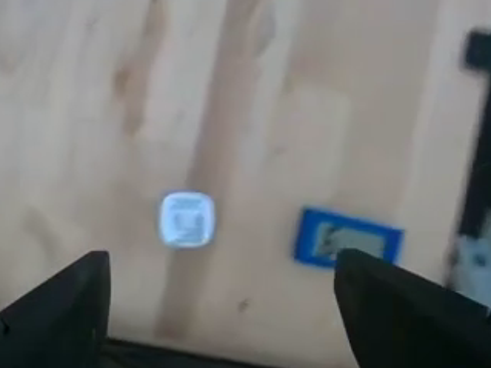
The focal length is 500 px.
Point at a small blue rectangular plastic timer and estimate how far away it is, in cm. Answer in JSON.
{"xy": [333, 233], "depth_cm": 31.0}
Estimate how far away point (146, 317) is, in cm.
30.8
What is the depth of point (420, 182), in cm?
32.7
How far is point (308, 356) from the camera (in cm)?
31.8
